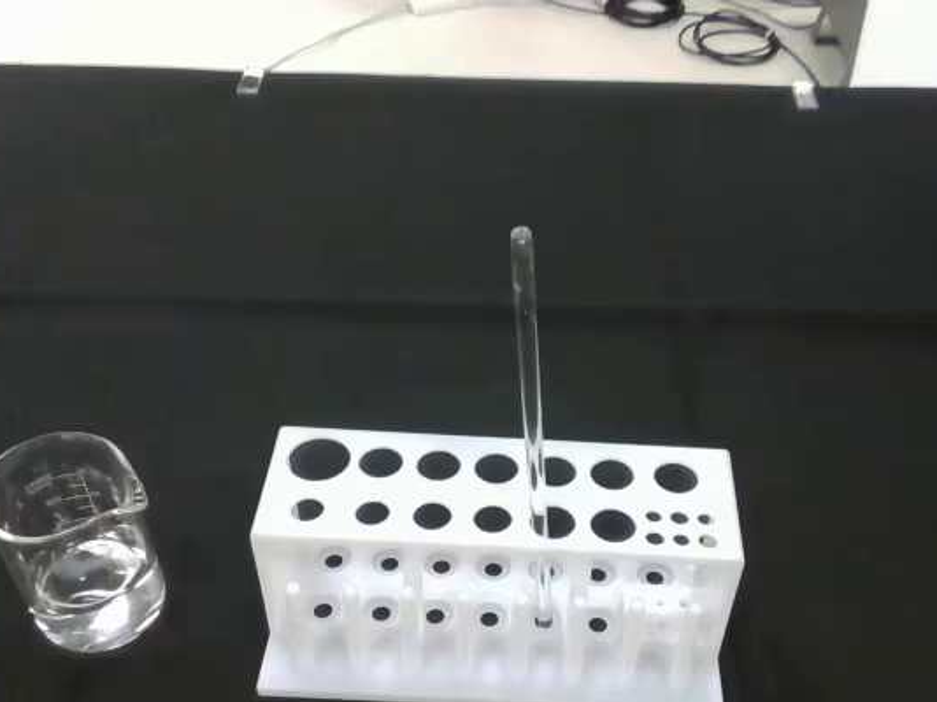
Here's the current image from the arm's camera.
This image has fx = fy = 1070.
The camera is 477 mm above the work surface.
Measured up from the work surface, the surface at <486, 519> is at 79 mm.
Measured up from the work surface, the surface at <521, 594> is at 55 mm.
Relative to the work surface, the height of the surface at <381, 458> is 79 mm.
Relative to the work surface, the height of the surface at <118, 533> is 62 mm.
